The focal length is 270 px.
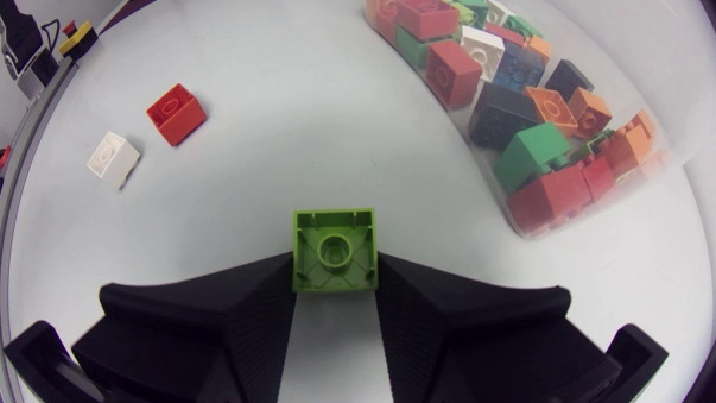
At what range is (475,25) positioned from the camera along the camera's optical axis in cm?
9.0

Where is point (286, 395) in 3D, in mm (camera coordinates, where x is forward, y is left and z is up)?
(93, 29, -85)

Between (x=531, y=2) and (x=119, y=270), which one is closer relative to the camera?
(x=119, y=270)

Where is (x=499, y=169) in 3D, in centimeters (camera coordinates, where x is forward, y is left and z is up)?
(12.1, -7.1, 1.5)

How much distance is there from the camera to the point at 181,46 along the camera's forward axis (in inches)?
8.13

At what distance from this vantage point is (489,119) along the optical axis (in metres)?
0.113

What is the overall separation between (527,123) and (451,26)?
60 mm

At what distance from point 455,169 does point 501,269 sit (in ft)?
0.193

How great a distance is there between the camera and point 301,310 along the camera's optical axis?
4.33 inches

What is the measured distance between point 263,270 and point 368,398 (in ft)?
0.246

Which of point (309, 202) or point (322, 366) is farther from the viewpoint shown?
point (309, 202)

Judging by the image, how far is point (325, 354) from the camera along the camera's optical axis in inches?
4.02

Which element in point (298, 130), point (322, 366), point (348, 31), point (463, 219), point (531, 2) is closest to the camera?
point (322, 366)

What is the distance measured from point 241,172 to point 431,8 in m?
0.138

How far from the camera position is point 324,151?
0.475ft

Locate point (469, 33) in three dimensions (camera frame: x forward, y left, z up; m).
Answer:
(0.097, -0.052, 0.074)

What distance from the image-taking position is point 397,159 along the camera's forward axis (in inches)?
5.62

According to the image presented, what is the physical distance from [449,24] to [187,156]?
169mm

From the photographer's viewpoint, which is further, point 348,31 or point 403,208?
point 348,31

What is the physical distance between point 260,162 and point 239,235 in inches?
1.70

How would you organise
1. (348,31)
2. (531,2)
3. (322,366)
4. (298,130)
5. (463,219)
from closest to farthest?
(322,366)
(463,219)
(298,130)
(348,31)
(531,2)

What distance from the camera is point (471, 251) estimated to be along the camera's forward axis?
122 millimetres

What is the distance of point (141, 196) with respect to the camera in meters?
0.132
